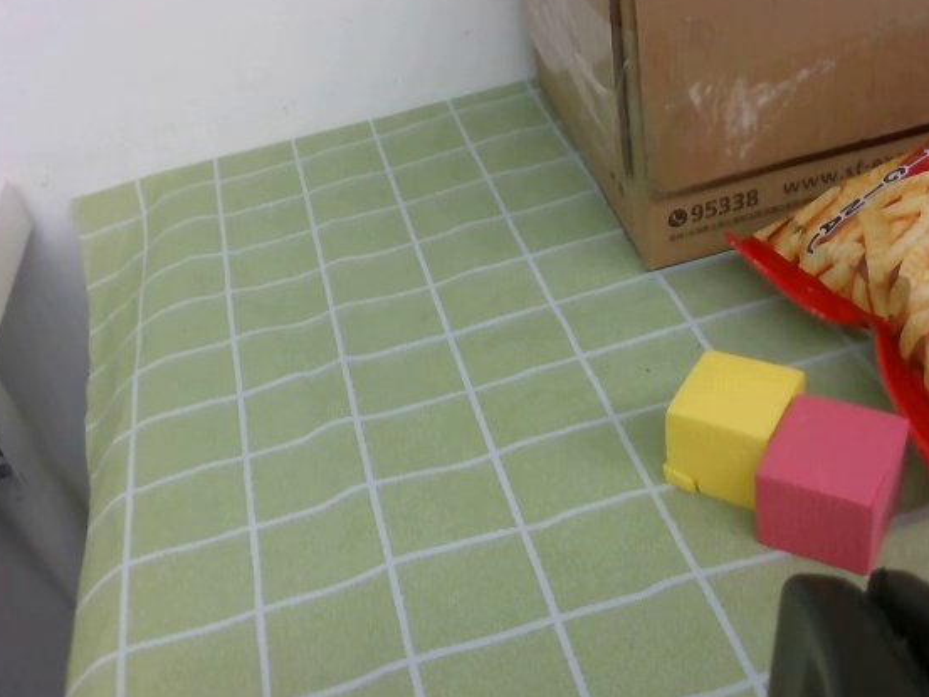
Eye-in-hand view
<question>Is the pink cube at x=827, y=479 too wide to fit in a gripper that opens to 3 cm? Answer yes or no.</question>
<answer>yes</answer>
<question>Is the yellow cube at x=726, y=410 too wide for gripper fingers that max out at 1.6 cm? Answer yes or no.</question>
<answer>yes</answer>
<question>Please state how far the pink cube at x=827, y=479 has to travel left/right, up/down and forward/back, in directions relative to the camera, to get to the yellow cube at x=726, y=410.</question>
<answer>left 2.2 cm, up 2.0 cm, forward 2.9 cm</answer>
